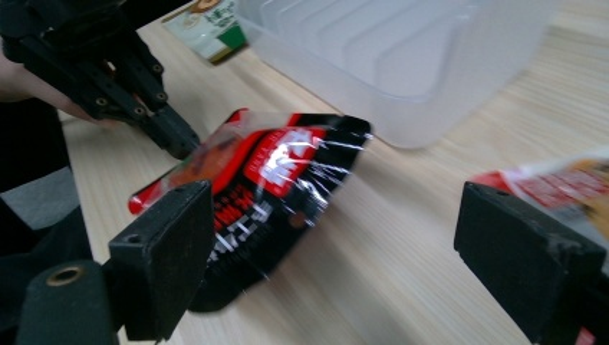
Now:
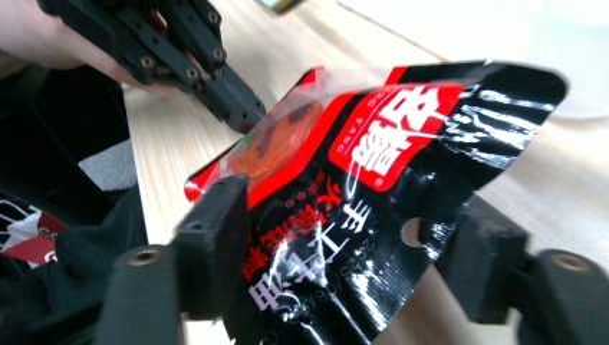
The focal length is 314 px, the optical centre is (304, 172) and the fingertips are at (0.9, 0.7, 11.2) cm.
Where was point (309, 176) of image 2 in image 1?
[231, 187]
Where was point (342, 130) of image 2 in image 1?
[253, 155]
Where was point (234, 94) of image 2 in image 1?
[174, 127]
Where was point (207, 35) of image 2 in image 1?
[152, 81]
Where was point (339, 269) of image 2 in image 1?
[249, 243]
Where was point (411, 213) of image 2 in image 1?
[295, 209]
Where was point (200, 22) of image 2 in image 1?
[146, 71]
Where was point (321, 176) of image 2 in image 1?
[239, 186]
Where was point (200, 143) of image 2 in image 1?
[142, 168]
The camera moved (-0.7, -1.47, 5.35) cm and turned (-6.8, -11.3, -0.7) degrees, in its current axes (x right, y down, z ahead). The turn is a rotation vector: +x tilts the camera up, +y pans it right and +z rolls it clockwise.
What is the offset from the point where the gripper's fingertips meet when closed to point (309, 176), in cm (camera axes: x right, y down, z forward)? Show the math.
In image 1: (231, 187)
Lens distortion: small
Corrected for the turn = (231, 187) rotated by (6.8, 11.3, 0.7) degrees = (294, 149)
Parallax in y = 149 − 176 = -27 px
Pixels from centre = 149 − 172 = -23 px
Depth = (focal length × move down − pixels from centre × move ahead) ÷ parallax = (314 × (-1.47) − (-23) × 5.35) ÷ (-27) = (-461.58 − (-123.05)) ÷ (-27) = -338.53 ÷ (-27) = 12.5 cm
Right of the camera = (x − centre x) × depth ÷ focal length = (309 − 304) × 12.5 ÷ 314 = 0.2 cm
Down from the camera = (y − centre y) × depth ÷ focal length = (176 − 172) × 12.5 ÷ 314 = 0.2 cm
Offset = (right, down, depth) − fingertips = (0.2, 0.2, 12.5) − (0.9, 0.7, 11.2) = (-0.7, -0.5, 1.3) cm
Between the fingers? maybe
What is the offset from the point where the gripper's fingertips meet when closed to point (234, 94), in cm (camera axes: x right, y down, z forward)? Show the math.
In image 1: (174, 127)
Lens distortion: small
Corrected for the turn = (174, 127) rotated by (6.8, 11.3, 0.7) degrees = (241, 91)
Parallax in x = 241 − 234 = 7 px, too small to triangulate
Depth by eye ≈ 17.9 cm
Right of the camera = (x − centre x) × depth ÷ focal length = (234 − 304) × 17.9 ÷ 314 = -4.0 cm
Down from the camera = (y − centre y) × depth ÷ focal length = (94 − 172) × 17.9 ÷ 314 = -4.4 cm
Offset = (right, down, depth) − fingertips = (-4.0, -4.4, 17.9) − (0.9, 0.7, 11.2) = (-4.9, -5.1, 6.7) cm
Between the fingers? no
